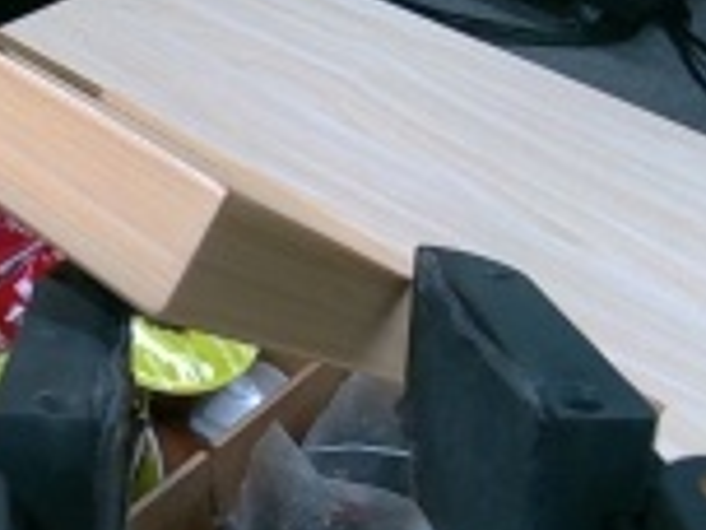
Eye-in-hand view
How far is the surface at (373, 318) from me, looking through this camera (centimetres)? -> approximately 10.6 cm
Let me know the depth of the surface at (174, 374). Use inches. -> approximately 11.3 in
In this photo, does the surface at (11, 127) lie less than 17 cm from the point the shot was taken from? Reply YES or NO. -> YES
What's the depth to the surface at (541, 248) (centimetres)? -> approximately 45.4 cm
